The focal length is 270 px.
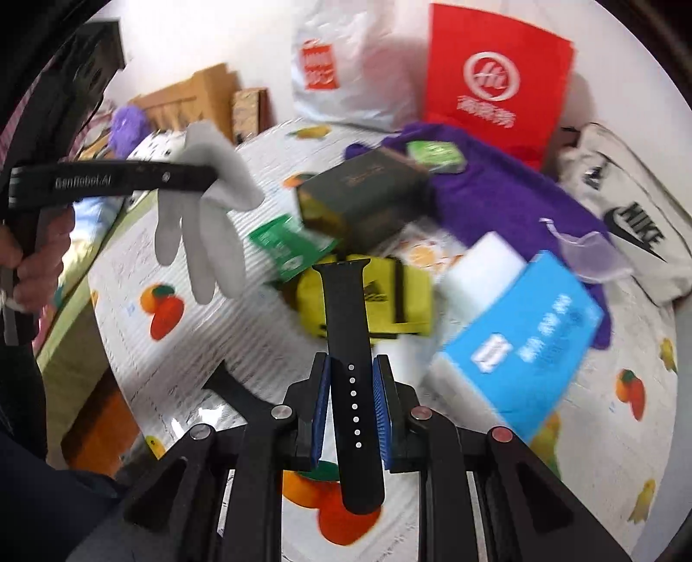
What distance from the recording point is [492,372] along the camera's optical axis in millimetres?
139

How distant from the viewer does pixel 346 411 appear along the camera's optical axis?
10.9 centimetres

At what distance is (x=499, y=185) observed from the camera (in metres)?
0.333

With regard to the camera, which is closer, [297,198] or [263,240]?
[297,198]

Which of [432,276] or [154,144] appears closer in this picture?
[432,276]

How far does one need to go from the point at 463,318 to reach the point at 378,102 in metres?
0.384

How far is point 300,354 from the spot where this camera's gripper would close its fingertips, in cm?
9.0

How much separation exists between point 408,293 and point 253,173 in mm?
308

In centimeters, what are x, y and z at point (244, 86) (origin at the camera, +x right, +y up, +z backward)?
(-37.3, 72.2, -65.8)

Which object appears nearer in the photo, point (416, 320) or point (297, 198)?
point (416, 320)

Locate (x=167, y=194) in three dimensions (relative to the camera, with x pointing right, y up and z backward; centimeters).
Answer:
(-12.4, 6.7, -13.9)

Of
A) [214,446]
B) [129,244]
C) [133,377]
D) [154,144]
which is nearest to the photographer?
[214,446]

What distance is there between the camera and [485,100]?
0.298 metres

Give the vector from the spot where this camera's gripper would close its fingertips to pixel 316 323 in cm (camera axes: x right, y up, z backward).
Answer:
(-2.7, 1.5, -6.8)

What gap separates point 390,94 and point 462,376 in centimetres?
44.8

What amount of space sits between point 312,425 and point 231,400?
14.7 cm

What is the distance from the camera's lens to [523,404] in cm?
12.6

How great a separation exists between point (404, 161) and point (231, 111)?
33.25 inches

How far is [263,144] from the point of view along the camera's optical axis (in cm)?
41.4

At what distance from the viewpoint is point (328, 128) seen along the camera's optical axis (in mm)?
438

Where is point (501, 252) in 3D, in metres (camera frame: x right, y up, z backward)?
(0.140, 0.039, -0.218)

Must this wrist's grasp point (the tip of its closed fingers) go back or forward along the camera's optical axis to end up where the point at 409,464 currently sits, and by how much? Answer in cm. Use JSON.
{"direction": "back", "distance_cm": 6.5}

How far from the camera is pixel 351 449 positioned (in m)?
0.103

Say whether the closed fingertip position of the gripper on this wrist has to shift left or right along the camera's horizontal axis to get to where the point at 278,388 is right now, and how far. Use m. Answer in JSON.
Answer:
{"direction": "left", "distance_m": 0.057}

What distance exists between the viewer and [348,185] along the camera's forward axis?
0.227 metres

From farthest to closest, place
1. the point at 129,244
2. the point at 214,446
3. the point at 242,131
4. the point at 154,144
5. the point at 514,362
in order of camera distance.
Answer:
the point at 154,144, the point at 242,131, the point at 129,244, the point at 514,362, the point at 214,446

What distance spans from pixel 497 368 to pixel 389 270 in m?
0.118
